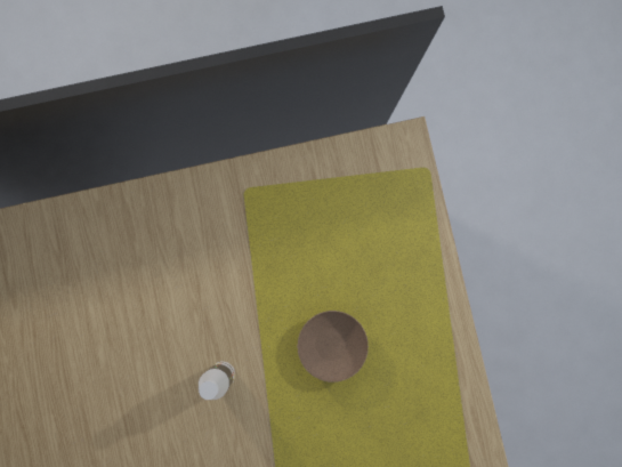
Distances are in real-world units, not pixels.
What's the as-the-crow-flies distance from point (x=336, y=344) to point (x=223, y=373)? 23.4 centimeters
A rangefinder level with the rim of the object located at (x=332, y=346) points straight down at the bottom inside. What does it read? 3.2 centimeters
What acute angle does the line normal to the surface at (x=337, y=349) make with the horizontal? 90°
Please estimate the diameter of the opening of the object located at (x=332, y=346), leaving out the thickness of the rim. 13.2 centimeters
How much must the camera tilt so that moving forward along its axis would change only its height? 7°
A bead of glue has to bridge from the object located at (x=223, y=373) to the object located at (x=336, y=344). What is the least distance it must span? 13.0 centimeters
